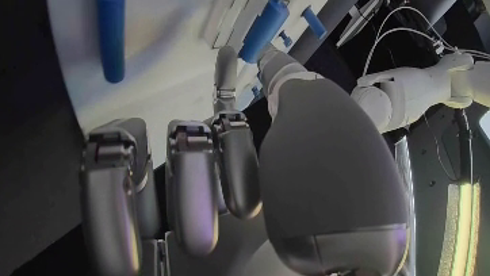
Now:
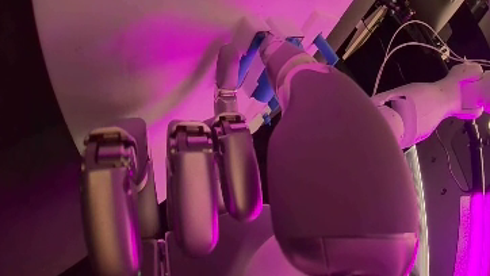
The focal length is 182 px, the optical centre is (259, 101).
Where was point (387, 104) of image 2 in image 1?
[376, 85]
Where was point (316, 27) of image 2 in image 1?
out of view
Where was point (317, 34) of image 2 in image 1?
[306, 6]
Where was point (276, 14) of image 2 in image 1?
out of view
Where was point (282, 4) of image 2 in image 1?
out of view
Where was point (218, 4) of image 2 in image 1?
out of view
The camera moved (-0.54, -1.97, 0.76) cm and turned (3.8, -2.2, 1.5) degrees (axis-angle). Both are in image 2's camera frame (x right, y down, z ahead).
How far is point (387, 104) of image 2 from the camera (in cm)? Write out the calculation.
Same point in image 1: (376, 85)
Lens distortion: too large to triangulate
Depth by eye ≈ 35.4 cm
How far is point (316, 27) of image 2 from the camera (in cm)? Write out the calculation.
Same point in image 1: out of view, so can't triangulate
Depth by eye ≈ 22.7 cm
